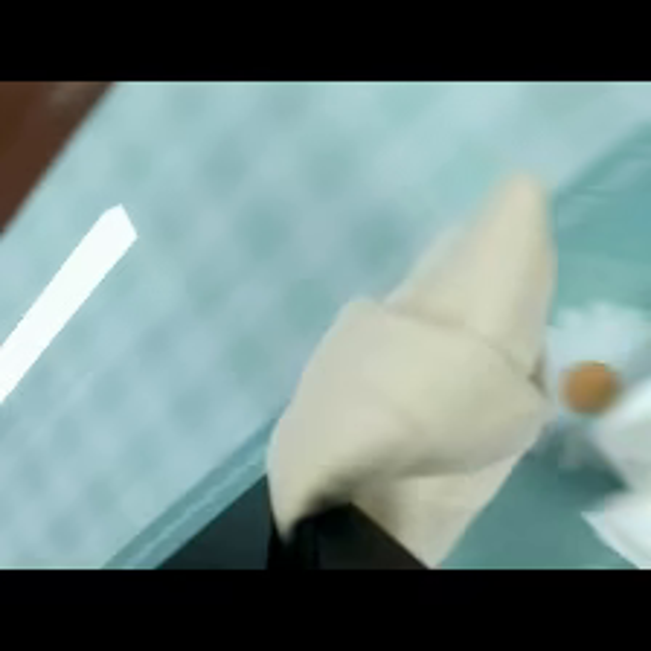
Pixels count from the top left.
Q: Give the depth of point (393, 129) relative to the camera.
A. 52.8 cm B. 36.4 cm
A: A.
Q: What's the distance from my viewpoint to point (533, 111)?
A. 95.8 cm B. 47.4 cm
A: B.
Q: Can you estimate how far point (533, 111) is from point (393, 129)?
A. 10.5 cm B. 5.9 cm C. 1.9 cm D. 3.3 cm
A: A.
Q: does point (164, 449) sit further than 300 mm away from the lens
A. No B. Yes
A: B.
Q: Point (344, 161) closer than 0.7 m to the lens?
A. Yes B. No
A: A.
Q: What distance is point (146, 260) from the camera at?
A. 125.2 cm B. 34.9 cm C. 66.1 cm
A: C.
